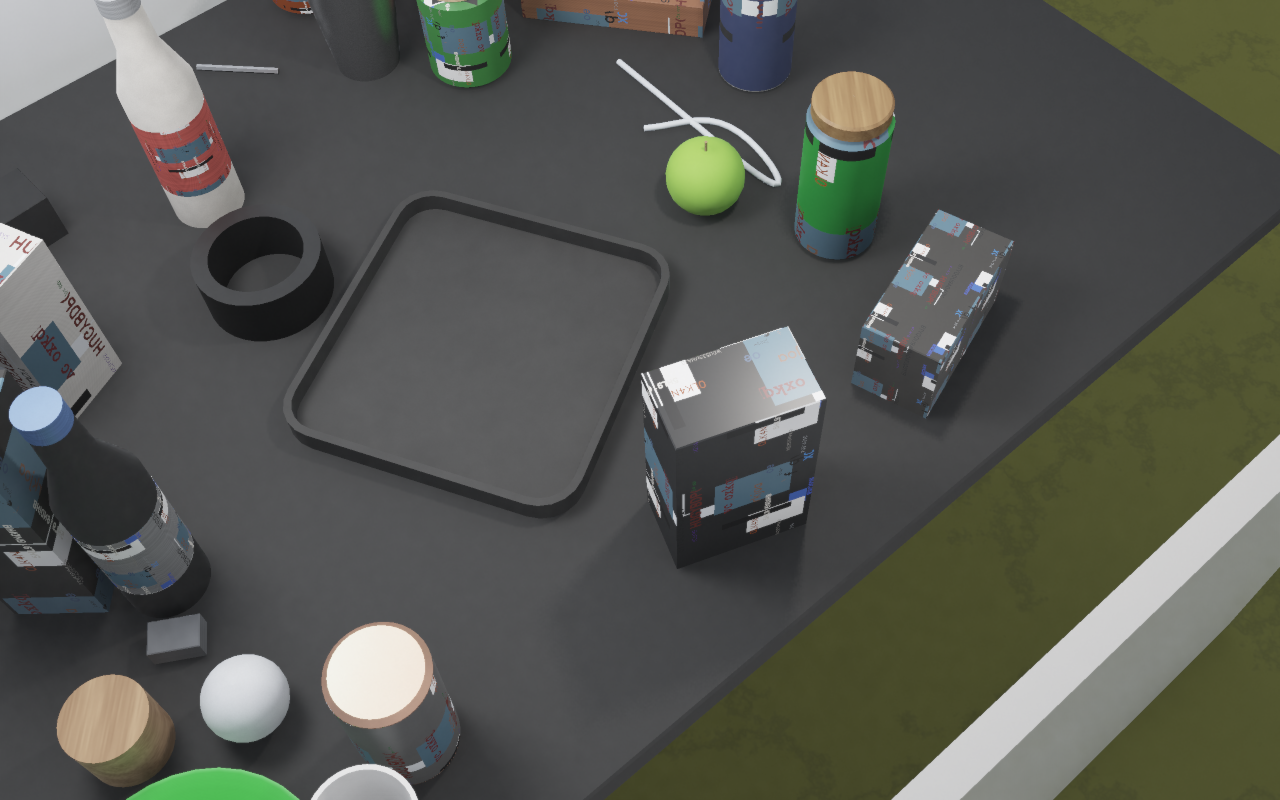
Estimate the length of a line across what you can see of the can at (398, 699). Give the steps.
Actual size ≈ 6.2 cm
Edge pixels: (346, 732), (439, 675)
Apparent size = √((439 − 346)² + (732 − 675)²) = 109 px
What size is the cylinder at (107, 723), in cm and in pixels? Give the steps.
Actual size ≈ 7.4 cm
Edge pixels: (75, 691), (156, 772)
Apparent size = √((156 − 75)² + (772 − 691)²) = 115 px
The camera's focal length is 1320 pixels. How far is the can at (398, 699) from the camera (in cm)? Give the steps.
Distance = focal length × actual size ÷ apparent size = 1320 × 6.2 ÷ 109 = 75.1 cm
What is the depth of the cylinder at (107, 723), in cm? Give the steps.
Distance = focal length × actual size ÷ apparent size = 1320 × 7.4 ÷ 115 = 84.9 cm
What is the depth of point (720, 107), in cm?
118.3
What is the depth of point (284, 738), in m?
0.884
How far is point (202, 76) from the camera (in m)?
1.223
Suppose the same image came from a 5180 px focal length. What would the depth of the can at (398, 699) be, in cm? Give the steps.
Distance = focal length × actual size ÷ apparent size = 5180 × 6.2 ÷ 109 = 294.6 cm
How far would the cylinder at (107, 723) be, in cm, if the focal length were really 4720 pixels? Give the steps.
Distance = focal length × actual size ÷ apparent size = 4720 × 7.4 ÷ 115 = 303.7 cm
